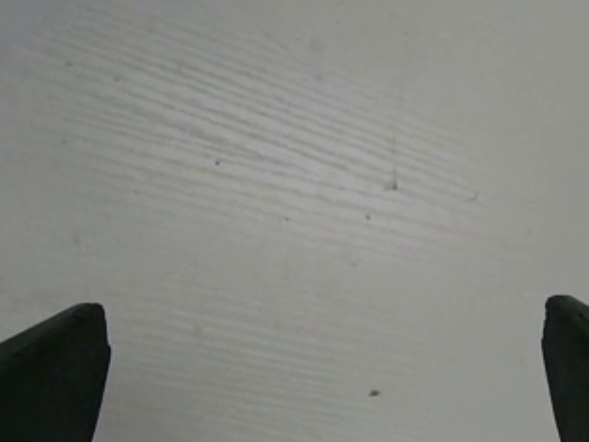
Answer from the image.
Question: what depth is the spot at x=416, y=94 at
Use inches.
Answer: 12.6 in

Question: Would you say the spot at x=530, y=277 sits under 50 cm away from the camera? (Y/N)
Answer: Y

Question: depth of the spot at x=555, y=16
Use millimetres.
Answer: 337 mm

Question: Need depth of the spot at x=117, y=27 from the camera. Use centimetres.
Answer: 29.0 cm

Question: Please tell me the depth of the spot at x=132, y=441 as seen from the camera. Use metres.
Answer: 0.287 m

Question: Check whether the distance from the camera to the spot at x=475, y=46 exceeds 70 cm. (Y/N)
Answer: N

